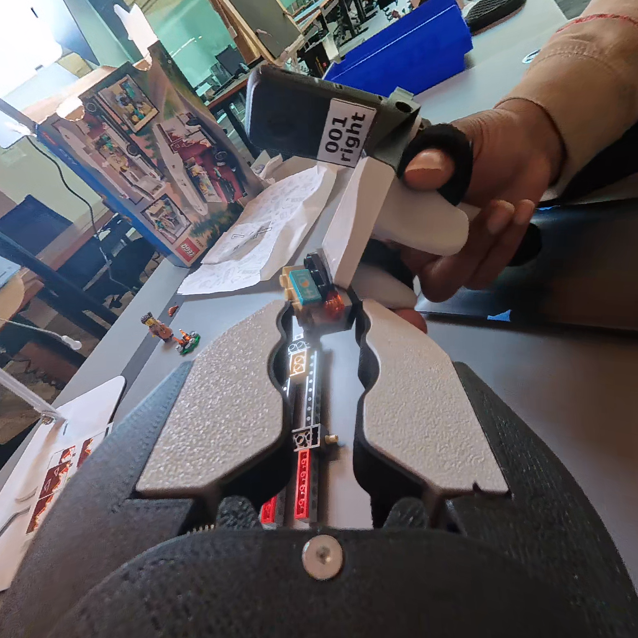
Q: From this vantage point, how far off is the spot at pixel (613, 380)? Measure in metres. Tell me briefly.
A: 0.171 meters, roughly.
Q: From this vantage point, how far off is the spot at pixel (93, 582)? Measure in metres. Tell me briefly.
A: 0.050 meters, roughly.
Q: From this vantage point, how far off is the spot at pixel (243, 272)? Measure in metres. Tell me briefly.
A: 0.458 meters, roughly.
Q: From this vantage point, how far off is the spot at pixel (111, 240)? Measure in metres. Tell me briefly.
A: 1.995 meters, roughly.
Q: From this vantage point, how far off is the spot at pixel (515, 60)? Measure in metres. Tell me briefly.
A: 0.511 meters, roughly.
Q: From this vantage point, how far off is the spot at pixel (195, 432)? Measure in metres. Tell me briefly.
A: 0.073 meters, roughly.
Q: Quick one: depth of the spot at pixel (41, 240)? Measure in metres. Tell me briefly.
A: About 2.137 meters.
Q: What's the as-the-crow-flies distance from the spot at pixel (515, 60) to the spot at pixel (613, 380)? Measure in metres. Answer in a sentence.
A: I'd say 0.559 meters.
